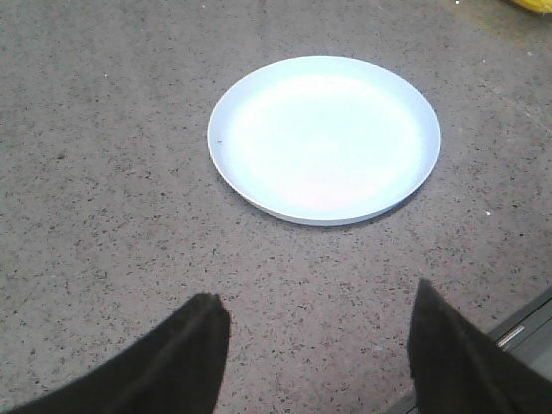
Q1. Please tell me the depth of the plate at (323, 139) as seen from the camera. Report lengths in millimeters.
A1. In this image, the depth of the plate at (323, 139) is roughly 403 millimeters.

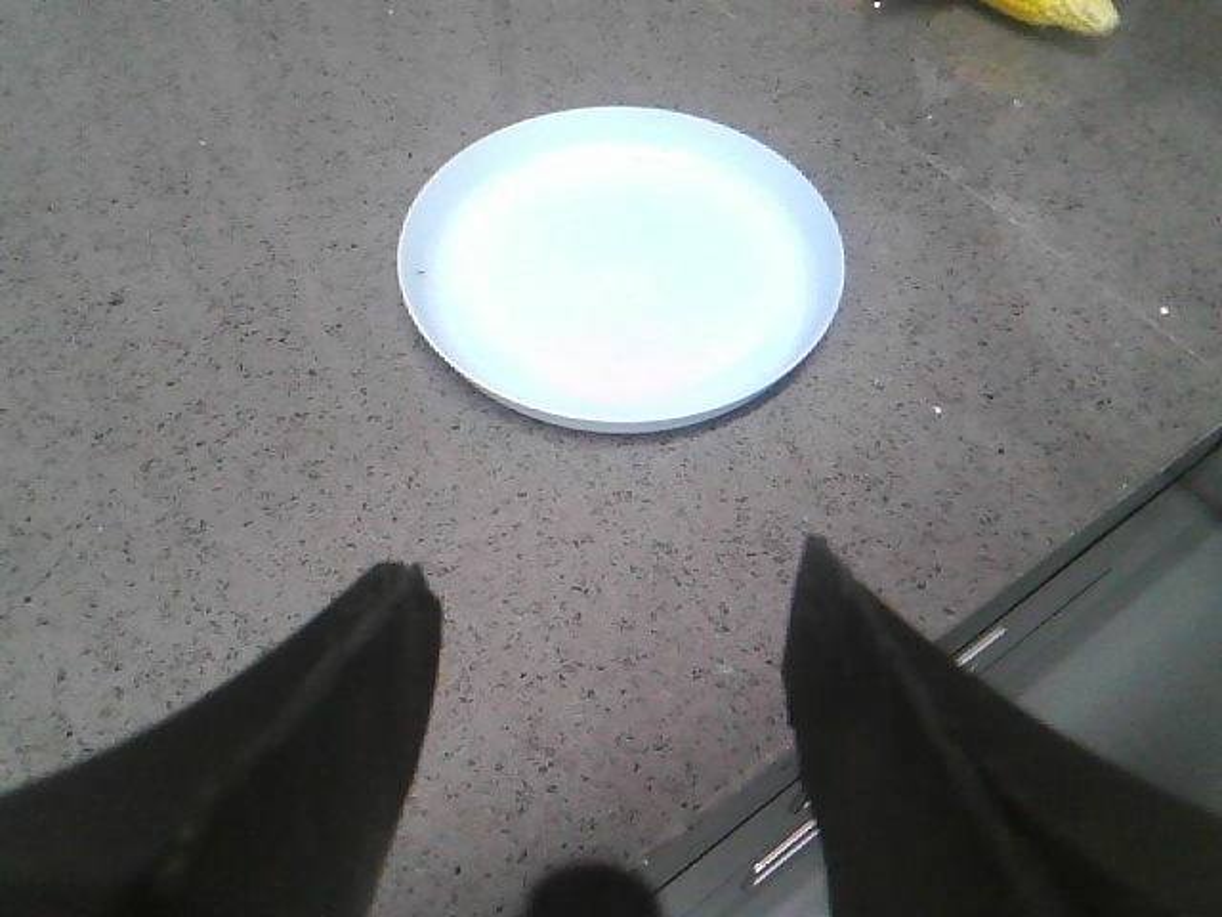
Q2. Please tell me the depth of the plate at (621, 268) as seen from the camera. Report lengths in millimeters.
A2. In this image, the depth of the plate at (621, 268) is roughly 403 millimeters.

